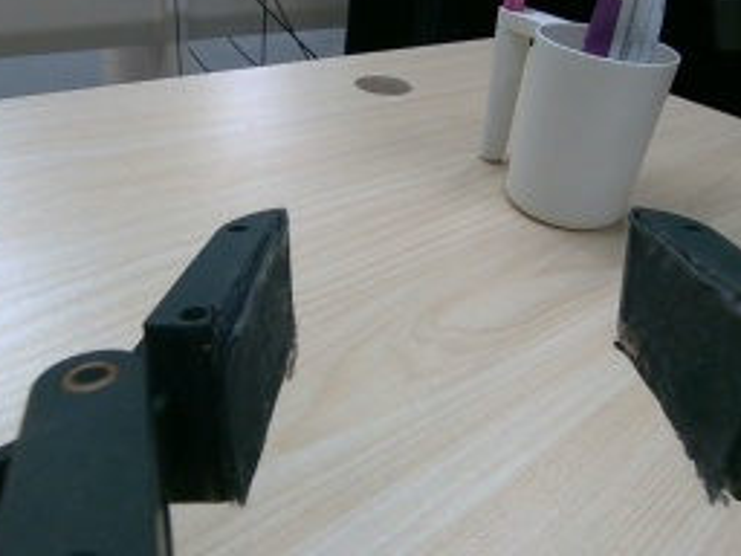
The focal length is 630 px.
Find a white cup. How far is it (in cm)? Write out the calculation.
Location: (589, 105)
Edge pixels: (546, 222), (604, 58)
Size in the image = sqrt((604 - 546)**2 + (222 - 58)**2) = 174 px
Physical size ~ 9.3 cm
Depth = focal length * physical size / size in the image = 630 * 9.3 / 174 = 33.7 cm
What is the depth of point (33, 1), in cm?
132.2
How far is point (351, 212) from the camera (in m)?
0.334
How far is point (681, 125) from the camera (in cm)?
52.3
